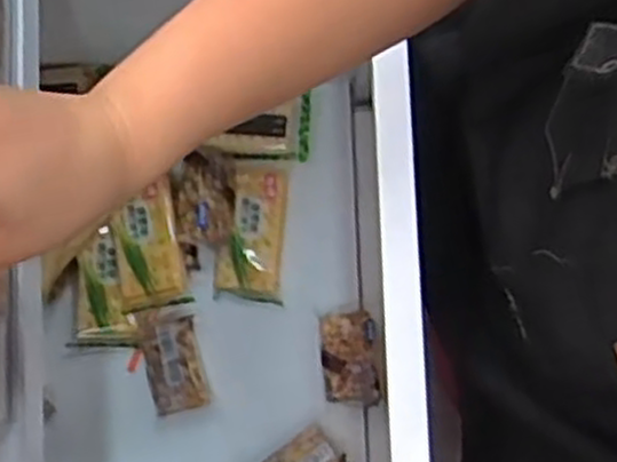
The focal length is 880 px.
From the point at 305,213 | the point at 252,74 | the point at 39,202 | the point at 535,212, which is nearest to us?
the point at 39,202

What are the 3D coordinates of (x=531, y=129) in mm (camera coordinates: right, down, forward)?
(126, -57, 491)

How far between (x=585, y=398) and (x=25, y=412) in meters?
0.291

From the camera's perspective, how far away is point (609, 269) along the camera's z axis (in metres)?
0.425

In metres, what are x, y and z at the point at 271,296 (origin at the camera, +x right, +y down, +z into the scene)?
(-0.032, 0.058, 0.770)

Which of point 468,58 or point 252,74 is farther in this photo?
point 468,58

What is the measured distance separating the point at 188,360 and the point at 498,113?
35.9cm

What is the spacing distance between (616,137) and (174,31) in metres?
0.210

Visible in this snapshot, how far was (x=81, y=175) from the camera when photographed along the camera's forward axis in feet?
1.129

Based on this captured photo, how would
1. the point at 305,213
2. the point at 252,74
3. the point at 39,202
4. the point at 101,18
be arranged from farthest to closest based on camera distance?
the point at 305,213, the point at 101,18, the point at 252,74, the point at 39,202

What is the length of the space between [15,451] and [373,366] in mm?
348

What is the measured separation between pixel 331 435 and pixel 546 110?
37.8cm

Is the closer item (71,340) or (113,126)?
(113,126)

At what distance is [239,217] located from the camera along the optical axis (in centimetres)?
75.9

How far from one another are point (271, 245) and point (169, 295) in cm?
9.9

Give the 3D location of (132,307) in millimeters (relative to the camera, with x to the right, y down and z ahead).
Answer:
(-149, 64, 739)

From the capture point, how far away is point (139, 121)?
0.355m

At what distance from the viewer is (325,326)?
74.1 cm

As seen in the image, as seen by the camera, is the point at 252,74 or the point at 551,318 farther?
the point at 551,318

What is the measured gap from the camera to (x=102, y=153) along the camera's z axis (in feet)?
1.138

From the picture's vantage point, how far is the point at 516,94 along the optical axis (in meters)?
0.495

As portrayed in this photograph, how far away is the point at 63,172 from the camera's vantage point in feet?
1.107

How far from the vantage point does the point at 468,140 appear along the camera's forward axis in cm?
53.0
